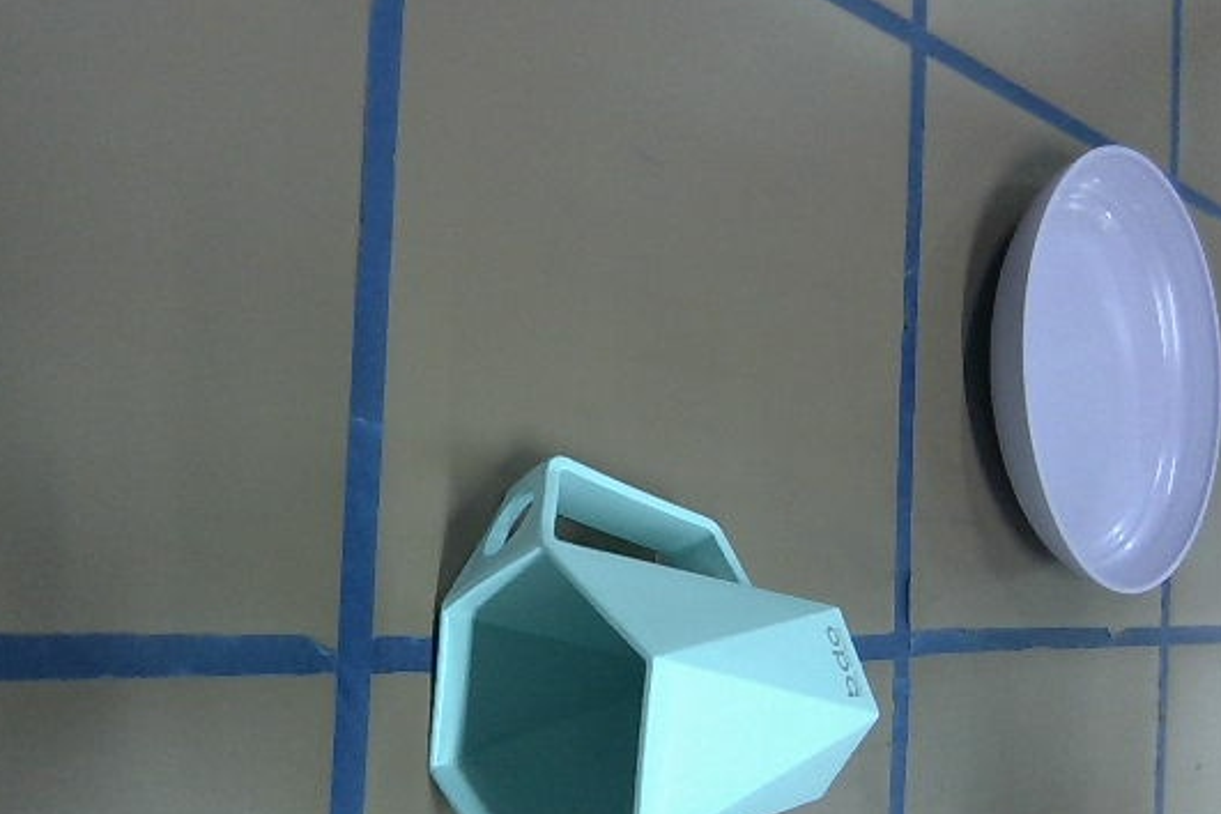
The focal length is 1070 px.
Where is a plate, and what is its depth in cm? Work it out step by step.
Pixel: (1104, 336)
Endpoints: (1107, 148), (1107, 587)
Size in pixels = 587 - 148 = 439 px
Actual size ≈ 19.4 cm
Depth = focal length × actual size / size in pixels = 1070 × 19.4 / 439 = 47.3 cm
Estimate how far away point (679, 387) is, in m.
0.343
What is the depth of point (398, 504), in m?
0.279
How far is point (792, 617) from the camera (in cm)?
28.8
